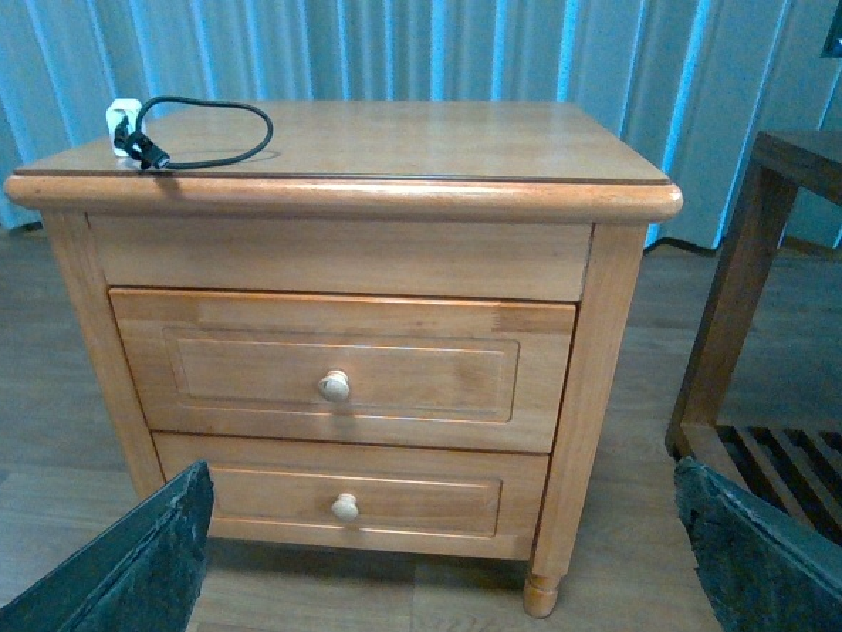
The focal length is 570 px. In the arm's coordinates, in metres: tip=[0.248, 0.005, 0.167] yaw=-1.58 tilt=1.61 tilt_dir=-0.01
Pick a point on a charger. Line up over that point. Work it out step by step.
Charger: pixel (124, 122)
Spot straight below the gripper: below the picture
Gap right in the picture ≈ -0.200 m
Gap up in the picture ≈ 0.352 m
Picture right, in the arm's axes = (cos(yaw), sin(yaw)) = (cos(-1.58), sin(-1.58)) = (-0.009, -1.000)
Picture up, in the arm's axes = (-sin(yaw), cos(yaw)) = (1.000, -0.009)
Move = gap right * picture right + gap up * picture up = -0.200 * (-0.009, -1.000) + 0.352 * (1.000, -0.009) = (0.354, 0.197) m
Target = tip + move = (0.248, 0.005) + (0.354, 0.197) = (0.602, 0.202) m
Length of the move = sqrt(0.354^2 + 0.197^2) = 0.405 m
Lined up before the move (within 0.02 m)? 0.405 >= 0.02, so no
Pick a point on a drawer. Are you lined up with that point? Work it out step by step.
Drawer: pixel (340, 371)
Spot straight below the gripper: below the picture
Gap right in the picture ≈ -0.056 m
Gap up in the picture ≈ 0.335 m
Picture right, in the arm's axes = (cos(yaw), sin(yaw)) = (cos(-1.58), sin(-1.58)) = (-0.009, -1.000)
Picture up, in the arm's axes = (-sin(yaw), cos(yaw)) = (1.000, -0.009)
Move = gap right * picture right + gap up * picture up = -0.056 * (-0.009, -1.000) + 0.335 * (1.000, -0.009) = (0.336, 0.053) m
Target = tip + move = (0.248, 0.005) + (0.336, 0.053) = (0.584, 0.058) m
Length of the move = sqrt(0.336^2 + 0.053^2) = 0.340 m
Lined up (within 0.02 m)? 0.340 >= 0.02, so no
